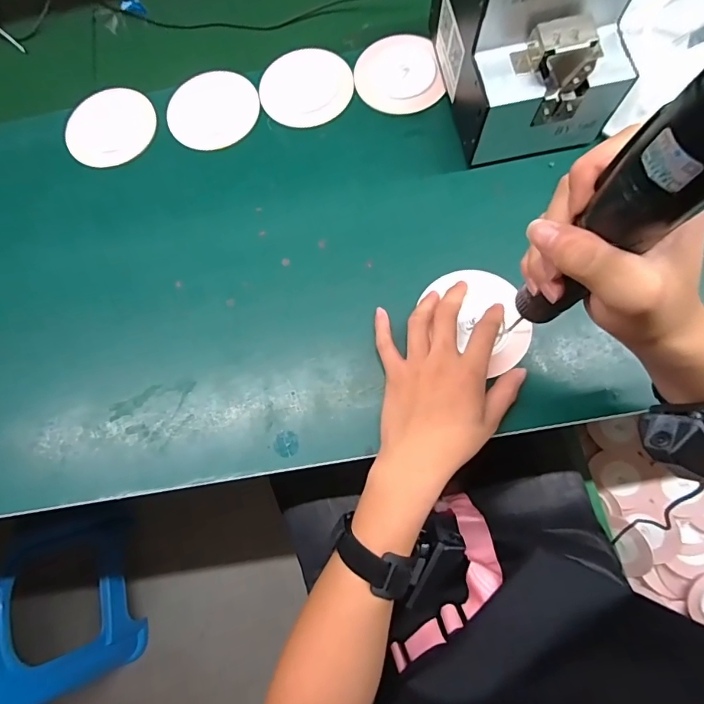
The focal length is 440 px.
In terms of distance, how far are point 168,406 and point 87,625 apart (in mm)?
1014

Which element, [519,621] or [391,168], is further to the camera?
[391,168]

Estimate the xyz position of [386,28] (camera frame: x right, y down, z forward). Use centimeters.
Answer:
(3.9, -36.7, 50.6)

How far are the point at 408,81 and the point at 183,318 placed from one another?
34.4cm

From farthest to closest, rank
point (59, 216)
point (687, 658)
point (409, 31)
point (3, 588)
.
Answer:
point (3, 588), point (409, 31), point (59, 216), point (687, 658)

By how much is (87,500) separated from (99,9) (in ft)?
1.99

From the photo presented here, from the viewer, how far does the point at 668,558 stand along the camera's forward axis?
0.76 metres

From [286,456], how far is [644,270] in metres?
0.29

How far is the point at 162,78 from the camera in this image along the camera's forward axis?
509mm

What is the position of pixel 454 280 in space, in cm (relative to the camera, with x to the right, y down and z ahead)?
(9.4, -6.6, 41.5)

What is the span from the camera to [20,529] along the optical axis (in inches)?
38.50

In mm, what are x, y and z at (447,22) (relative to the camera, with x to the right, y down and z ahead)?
(90, -315, 429)

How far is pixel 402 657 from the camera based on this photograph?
408mm

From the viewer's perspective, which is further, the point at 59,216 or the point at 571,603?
the point at 59,216

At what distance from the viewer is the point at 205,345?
1.361ft

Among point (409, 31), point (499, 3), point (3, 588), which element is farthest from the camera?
point (3, 588)

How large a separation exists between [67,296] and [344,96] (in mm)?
358

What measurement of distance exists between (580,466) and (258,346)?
1.738 ft

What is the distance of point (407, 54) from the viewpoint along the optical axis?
0.48 m

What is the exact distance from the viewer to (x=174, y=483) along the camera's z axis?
383 millimetres

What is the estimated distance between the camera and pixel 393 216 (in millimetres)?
446

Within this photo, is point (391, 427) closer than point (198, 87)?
Yes

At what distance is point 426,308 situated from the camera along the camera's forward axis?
379mm
